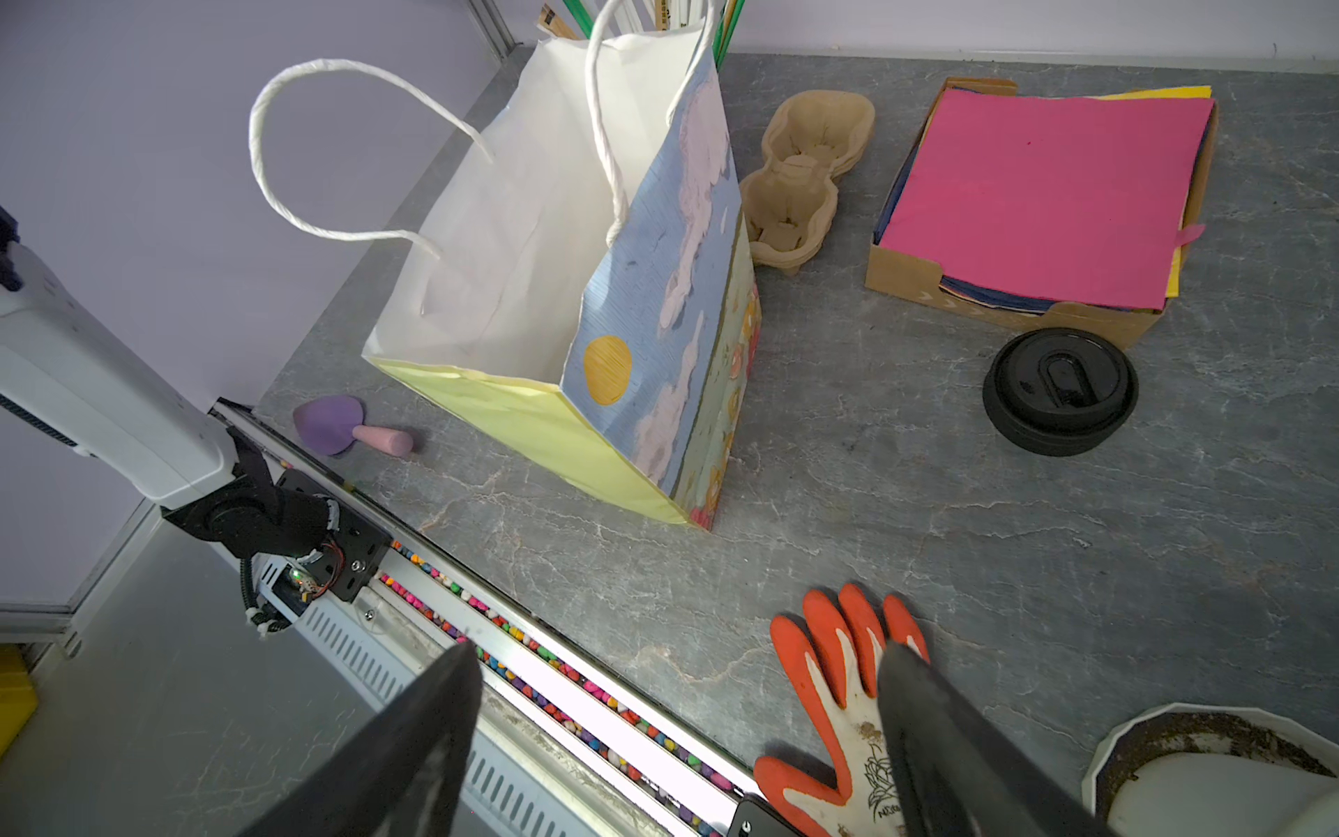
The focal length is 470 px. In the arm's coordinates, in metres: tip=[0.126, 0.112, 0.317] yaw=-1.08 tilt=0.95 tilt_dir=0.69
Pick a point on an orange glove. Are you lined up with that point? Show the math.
Orange glove: pixel (841, 696)
Spot straight below the gripper: (781, 652)
Gap right in the image ≈ 0.039 m
Gap up in the image ≈ -0.027 m
Image right, in the arm's axes = (cos(yaw), sin(yaw)) = (cos(-1.08), sin(-1.08)) = (0.471, -0.882)
Image up, in the arm's axes = (-sin(yaw), cos(yaw)) = (0.882, 0.471)
Move = gap right · image right + gap up · image up = 0.039 · (0.471, -0.882) + (-0.027) · (0.882, 0.471) = (-0.005, -0.047) m
New position = tip + move = (0.126, 0.112) + (-0.005, -0.047) = (0.121, 0.065) m
Distance to move = √((-0.005)² + (-0.047)²) = 0.047 m
Lined up (within 0.02 m)? 0.047 ≥ 0.02, so no
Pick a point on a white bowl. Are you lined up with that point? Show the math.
White bowl: pixel (1218, 768)
Spot straight below the gripper: (781, 652)
Gap right in the image ≈ 0.237 m
Gap up in the image ≈ -0.057 m
Image right, in the arm's axes = (cos(yaw), sin(yaw)) = (cos(-1.08), sin(-1.08)) = (0.471, -0.882)
Image up, in the arm's axes = (-sin(yaw), cos(yaw)) = (0.882, 0.471)
Move = gap right · image right + gap up · image up = 0.237 · (0.471, -0.882) + (-0.057) · (0.882, 0.471) = (0.061, -0.236) m
New position = tip + move = (0.126, 0.112) + (0.061, -0.236) = (0.187, -0.124) m
Distance to move = √(0.061² + (-0.236)²) = 0.244 m
Lined up (within 0.02 m)? 0.244 ≥ 0.02, so no
